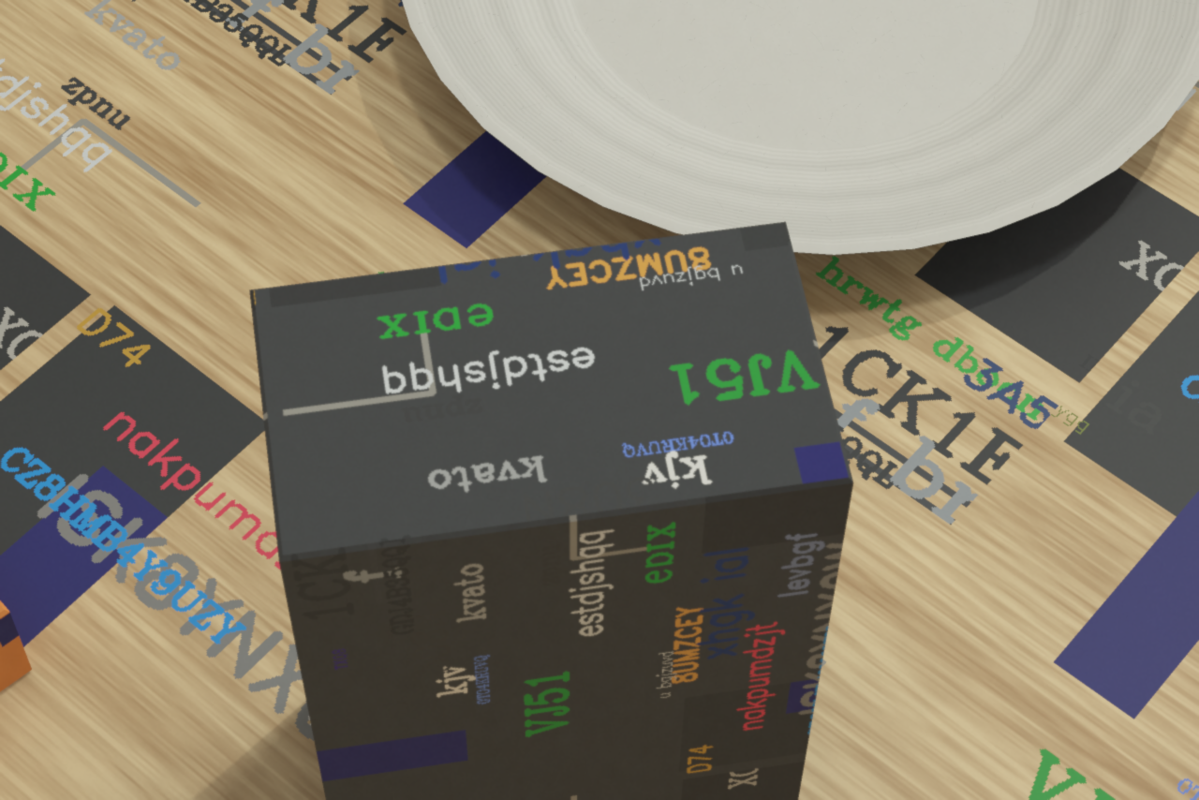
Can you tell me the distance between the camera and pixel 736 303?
18.14 inches

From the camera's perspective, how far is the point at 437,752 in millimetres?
502

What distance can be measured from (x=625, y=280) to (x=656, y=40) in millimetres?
252

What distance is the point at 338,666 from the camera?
465mm

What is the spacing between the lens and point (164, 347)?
64.9 cm

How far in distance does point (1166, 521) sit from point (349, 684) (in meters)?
0.242

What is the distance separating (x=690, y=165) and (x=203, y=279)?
13.2 centimetres

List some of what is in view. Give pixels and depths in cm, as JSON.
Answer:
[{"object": "box", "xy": [557, 520], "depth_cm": 43.5}]

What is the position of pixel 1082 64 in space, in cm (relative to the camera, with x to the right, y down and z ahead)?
(13.3, -9.2, 69.2)

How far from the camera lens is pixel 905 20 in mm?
708

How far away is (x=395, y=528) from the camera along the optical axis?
17.08 inches

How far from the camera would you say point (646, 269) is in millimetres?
465

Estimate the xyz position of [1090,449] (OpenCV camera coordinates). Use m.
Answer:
(0.124, 0.012, 0.634)

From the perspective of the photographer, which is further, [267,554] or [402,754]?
[267,554]

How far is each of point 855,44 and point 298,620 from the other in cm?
31.6

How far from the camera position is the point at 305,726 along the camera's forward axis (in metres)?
0.590

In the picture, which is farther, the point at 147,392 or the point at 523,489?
the point at 147,392
